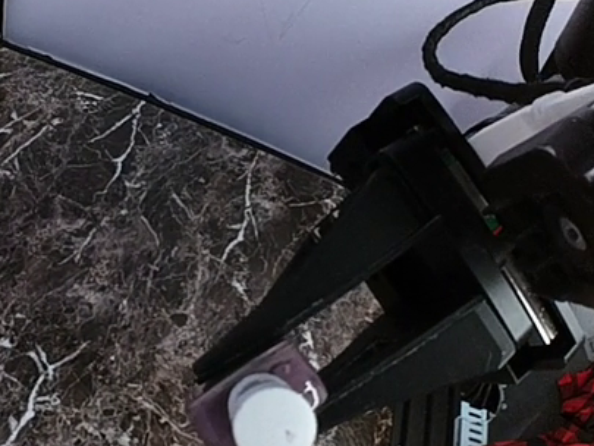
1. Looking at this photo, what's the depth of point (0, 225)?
0.455 m.
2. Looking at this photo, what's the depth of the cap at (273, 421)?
0.089 m.
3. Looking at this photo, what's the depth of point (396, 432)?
0.482 m.
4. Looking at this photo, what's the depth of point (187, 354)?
0.454 m.
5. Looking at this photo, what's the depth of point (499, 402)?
0.555 m.
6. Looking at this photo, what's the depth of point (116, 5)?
0.644 m.
